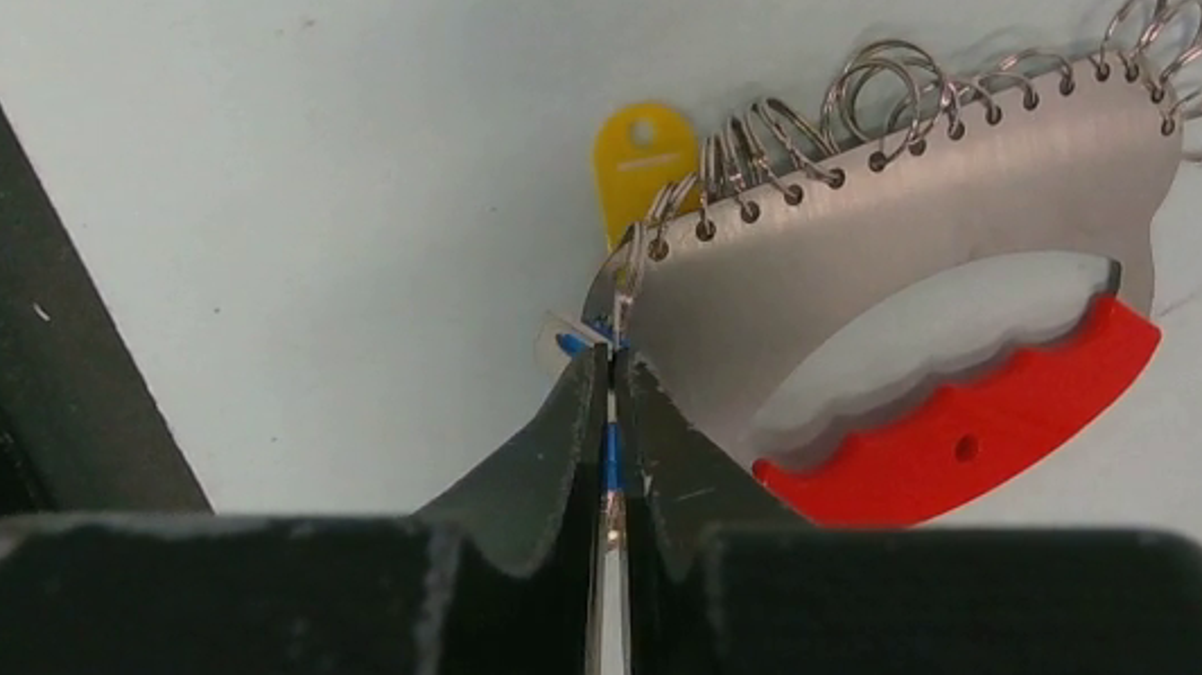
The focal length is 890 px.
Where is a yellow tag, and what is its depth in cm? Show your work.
Position in the image: (645, 150)
Edges: (599, 194), (683, 115)
Size in pixels = sqrt((683 - 599)^2 + (194 - 115)^2) = 115 px
Physical size ≈ 2.4 cm
Depth = focal length * physical size / size in pixels = 890 * 2.4 / 115 = 18.6 cm
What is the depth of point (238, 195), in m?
0.173
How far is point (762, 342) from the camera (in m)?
0.189
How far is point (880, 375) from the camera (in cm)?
20.4
